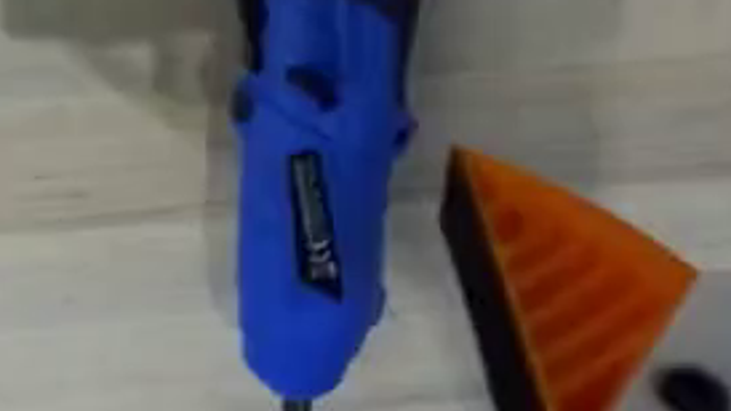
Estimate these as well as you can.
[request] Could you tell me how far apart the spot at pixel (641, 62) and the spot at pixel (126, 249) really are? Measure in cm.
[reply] approximately 18.1 cm
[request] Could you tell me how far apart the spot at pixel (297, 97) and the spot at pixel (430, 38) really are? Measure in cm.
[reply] approximately 6.0 cm
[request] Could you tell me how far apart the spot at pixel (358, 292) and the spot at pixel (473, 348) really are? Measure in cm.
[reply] approximately 8.4 cm
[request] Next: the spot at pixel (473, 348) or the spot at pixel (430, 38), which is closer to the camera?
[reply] the spot at pixel (430, 38)
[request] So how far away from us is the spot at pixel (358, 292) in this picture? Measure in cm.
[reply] approximately 30.9 cm
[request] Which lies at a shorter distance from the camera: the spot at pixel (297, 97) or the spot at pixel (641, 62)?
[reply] the spot at pixel (297, 97)
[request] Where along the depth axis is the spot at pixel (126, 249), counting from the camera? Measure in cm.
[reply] approximately 33.7 cm
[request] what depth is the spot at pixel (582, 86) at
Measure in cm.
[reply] approximately 33.1 cm
